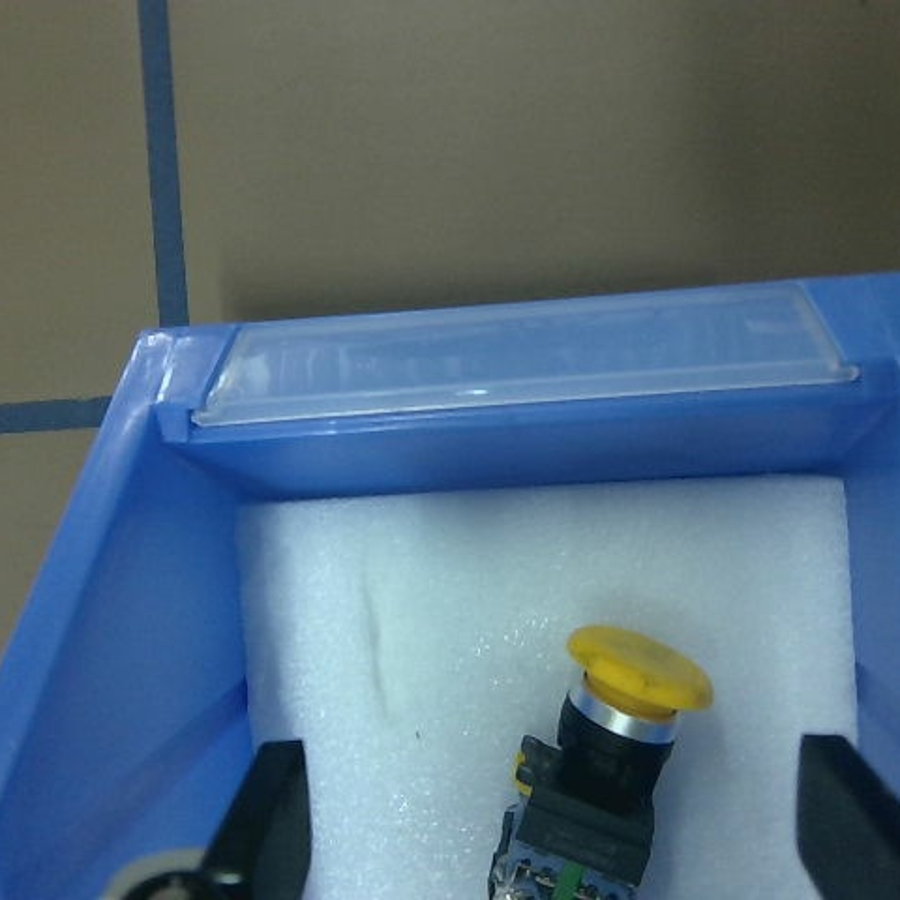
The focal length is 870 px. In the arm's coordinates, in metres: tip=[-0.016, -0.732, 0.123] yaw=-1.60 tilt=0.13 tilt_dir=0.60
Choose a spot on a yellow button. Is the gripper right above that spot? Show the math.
Yellow button: pixel (638, 675)
Where the gripper would land: (549, 652)
Error right in the picture: about 0.021 m
Error up in the picture: about 0.003 m
Picture right, in the arm's axes = (cos(yaw), sin(yaw)) = (cos(-1.60), sin(-1.60)) = (-0.029, -1.000)
Picture up, in the arm's axes = (-sin(yaw), cos(yaw)) = (1.000, -0.029)
Move = error right * picture right + error up * picture up = 0.021 * (-0.029, -1.000) + 0.003 * (1.000, -0.029) = (0.002, -0.021) m
Goal = tip + move = (-0.016, -0.732) + (0.002, -0.021) = (-0.014, -0.753) m
Length of the move = sqrt(0.002^2 + (-0.021)^2) = 0.021 m
Lined up (within 0.02 m)? 0.021 >= 0.02, so no
